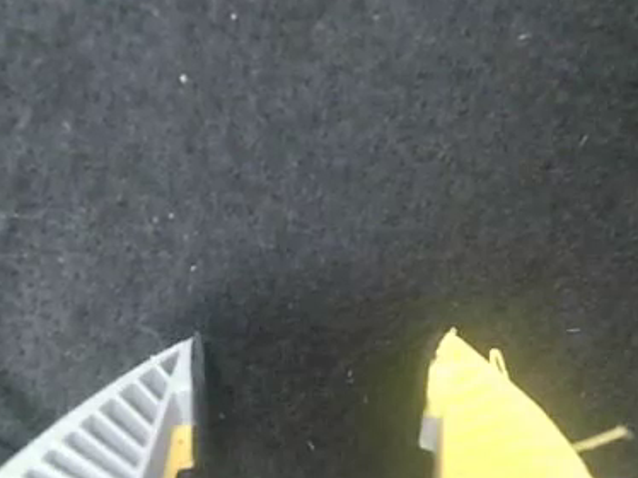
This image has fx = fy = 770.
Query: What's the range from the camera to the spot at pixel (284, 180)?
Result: Around 13.6 centimeters
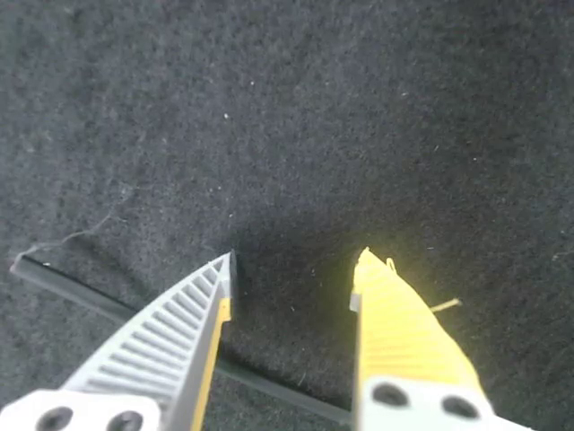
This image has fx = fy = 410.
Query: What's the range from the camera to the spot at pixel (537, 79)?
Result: Around 13.3 centimeters
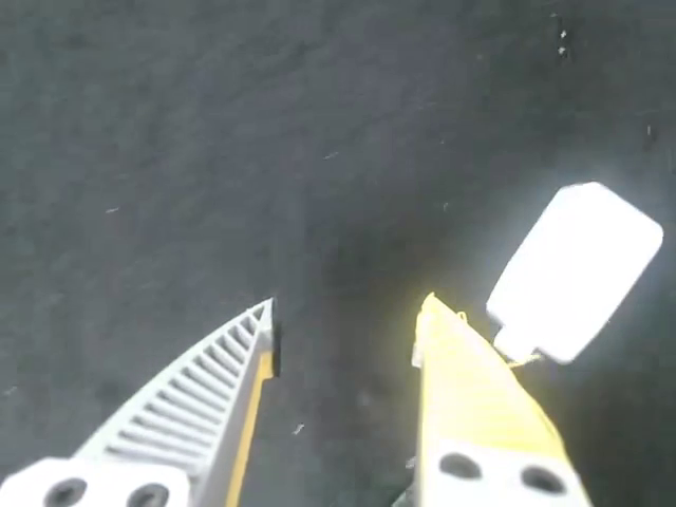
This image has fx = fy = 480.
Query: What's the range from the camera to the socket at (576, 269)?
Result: Around 15.2 centimeters
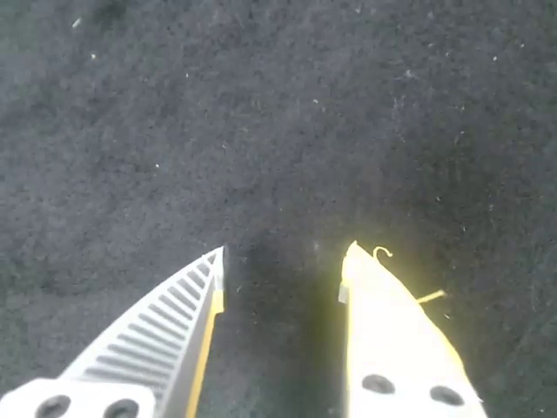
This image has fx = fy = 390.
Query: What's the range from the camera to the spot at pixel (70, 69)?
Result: Around 12.2 centimeters
